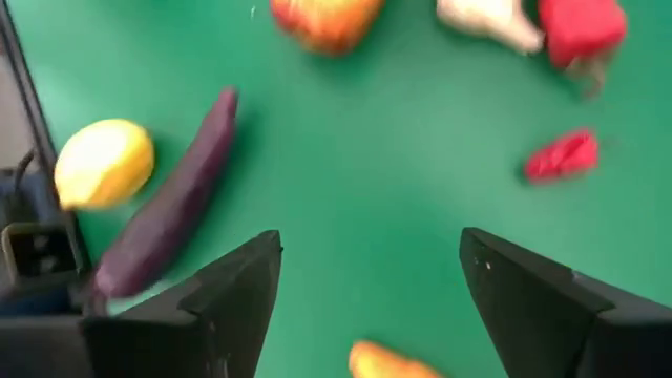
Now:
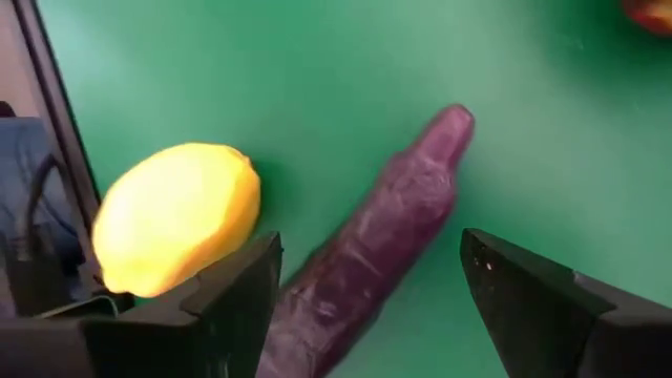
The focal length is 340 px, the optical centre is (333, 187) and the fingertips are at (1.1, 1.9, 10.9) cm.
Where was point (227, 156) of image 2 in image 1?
[125, 125]
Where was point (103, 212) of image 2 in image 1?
[59, 160]
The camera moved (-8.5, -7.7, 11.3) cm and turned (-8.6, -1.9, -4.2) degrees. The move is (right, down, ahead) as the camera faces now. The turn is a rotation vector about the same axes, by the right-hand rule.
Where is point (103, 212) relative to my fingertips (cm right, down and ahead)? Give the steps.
In image 1: (59, 160)
Lens distortion: small
Without the rotation = (59, 160) rotated by (8.6, 1.9, 4.2) degrees = (74, 89)
Shift in y = 89 - 212 = -123 px
Pixels from centre = 89 - 187 = -98 px
Depth = (focal length * move down - pixels from centre * move ahead) / shift = (340 * (-7.7) - (-98) * 11.3) / (-123) = (-2618 - (-1107.4)) / (-123) = -1510.6 / (-123) = 12.3 cm
Right of the camera = (x - centre x) * depth / focal length = (103 - 333) * 12.3 / 340 = -8.3 cm
Down from the camera = (y - centre y) * depth / focal length = (212 - 187) * 12.3 / 340 = 0.9 cm
Offset = (right, down, depth) - fingertips = (-8.3, 0.9, 12.3) - (1.1, 1.9, 10.9) = (-9.4, -1.0, 1.4) cm
Is that point where the fingertips would close? no
